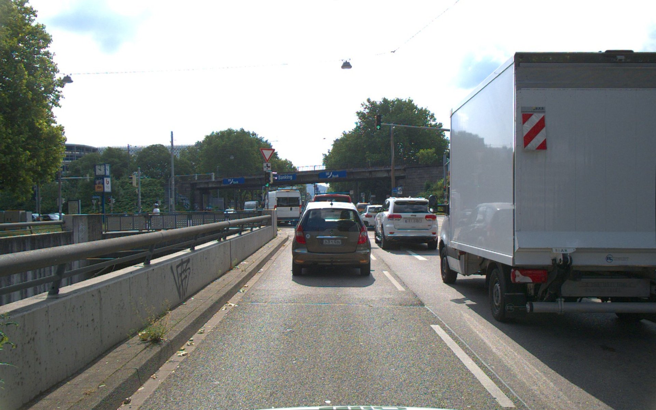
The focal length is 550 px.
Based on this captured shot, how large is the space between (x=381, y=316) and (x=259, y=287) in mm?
3312

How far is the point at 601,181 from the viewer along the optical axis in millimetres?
6473

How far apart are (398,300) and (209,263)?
343 centimetres

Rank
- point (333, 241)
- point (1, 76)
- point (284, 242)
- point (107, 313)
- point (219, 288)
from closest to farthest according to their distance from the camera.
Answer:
point (107, 313), point (219, 288), point (333, 241), point (284, 242), point (1, 76)

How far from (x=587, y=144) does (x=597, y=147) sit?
0.36ft

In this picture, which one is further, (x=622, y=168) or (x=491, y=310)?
(x=491, y=310)

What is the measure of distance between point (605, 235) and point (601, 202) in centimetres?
37

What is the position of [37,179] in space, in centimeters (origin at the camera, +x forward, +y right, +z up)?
(3781, -2027, 144)

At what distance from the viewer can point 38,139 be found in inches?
1483

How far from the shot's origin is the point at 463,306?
8.53 metres

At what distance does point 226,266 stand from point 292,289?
1861 millimetres

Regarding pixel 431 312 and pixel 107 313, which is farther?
pixel 431 312

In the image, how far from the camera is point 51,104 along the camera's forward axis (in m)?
37.4

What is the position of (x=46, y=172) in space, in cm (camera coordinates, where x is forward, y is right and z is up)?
(3894, -2024, 199)

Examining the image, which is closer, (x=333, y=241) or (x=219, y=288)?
(x=219, y=288)

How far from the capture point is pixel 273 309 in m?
8.16

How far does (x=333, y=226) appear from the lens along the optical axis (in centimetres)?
1224

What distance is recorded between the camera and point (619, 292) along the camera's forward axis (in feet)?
23.5

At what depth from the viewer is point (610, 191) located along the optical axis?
648cm

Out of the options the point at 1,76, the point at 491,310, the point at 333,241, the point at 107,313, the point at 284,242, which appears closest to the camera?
the point at 107,313

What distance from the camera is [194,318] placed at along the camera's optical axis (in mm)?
6830

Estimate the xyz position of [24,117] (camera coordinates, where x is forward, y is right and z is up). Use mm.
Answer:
(35113, -19685, 5102)

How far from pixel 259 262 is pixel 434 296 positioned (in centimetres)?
527
